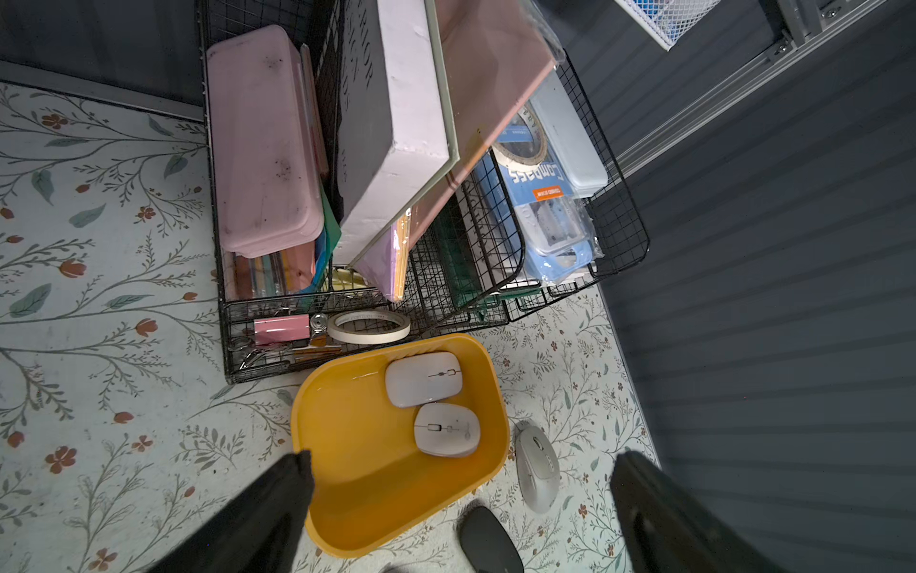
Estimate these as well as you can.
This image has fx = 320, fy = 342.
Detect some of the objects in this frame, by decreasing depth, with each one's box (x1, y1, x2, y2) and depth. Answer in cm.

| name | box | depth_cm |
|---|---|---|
| white computer mouse | [516, 426, 560, 513] | 44.7 |
| white computer mouse | [385, 351, 462, 408] | 40.3 |
| black computer mouse | [458, 506, 524, 573] | 39.8 |
| white computer mouse | [414, 403, 480, 457] | 39.5 |
| white box | [530, 71, 608, 199] | 36.8 |
| yellow plastic tray | [291, 334, 510, 558] | 35.0 |
| white tape roll | [327, 310, 411, 345] | 33.0 |
| blue plastic package | [475, 154, 594, 284] | 29.0 |
| white tape roll | [492, 103, 548, 173] | 28.6 |
| pink plastic case | [207, 25, 323, 258] | 27.5 |
| pink folder | [409, 0, 555, 248] | 21.3 |
| white box | [333, 0, 449, 264] | 18.5 |

